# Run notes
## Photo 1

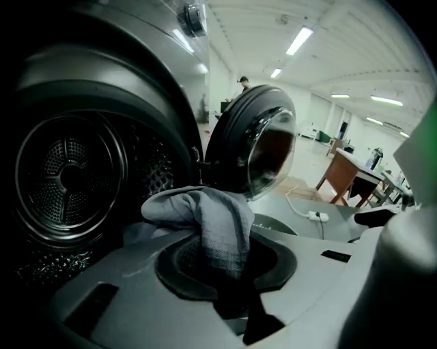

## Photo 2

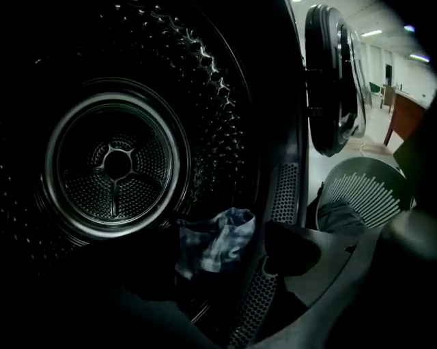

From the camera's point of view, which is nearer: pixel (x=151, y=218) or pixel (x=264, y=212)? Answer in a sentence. In the comparison between pixel (x=151, y=218) and pixel (x=264, y=212), the closer to the camera is pixel (x=264, y=212).
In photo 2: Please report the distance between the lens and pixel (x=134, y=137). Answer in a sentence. The camera is separated from pixel (x=134, y=137) by 0.291m.
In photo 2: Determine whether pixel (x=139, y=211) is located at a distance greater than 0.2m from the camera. yep
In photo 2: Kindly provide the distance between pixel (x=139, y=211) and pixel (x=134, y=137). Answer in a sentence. Measured point to point, pixel (x=139, y=211) and pixel (x=134, y=137) are 0.271m apart.
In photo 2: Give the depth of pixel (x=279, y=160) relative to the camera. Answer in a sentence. Pixel (x=279, y=160) lies at roughly 0.187m from the camera.
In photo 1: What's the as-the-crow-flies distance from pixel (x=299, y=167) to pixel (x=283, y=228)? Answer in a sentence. The actual distance between pixel (x=299, y=167) and pixel (x=283, y=228) is close to 2.078m.
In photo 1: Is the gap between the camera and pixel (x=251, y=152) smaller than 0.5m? yep
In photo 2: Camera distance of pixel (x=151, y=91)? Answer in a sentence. Pixel (x=151, y=91) has a depth from the camera of 0.278m.
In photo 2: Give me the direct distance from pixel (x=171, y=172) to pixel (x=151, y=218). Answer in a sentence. In the real scene, pixel (x=171, y=172) and pixel (x=151, y=218) are separated by 0.200m, point to point.
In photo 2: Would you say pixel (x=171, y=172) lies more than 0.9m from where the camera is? nope
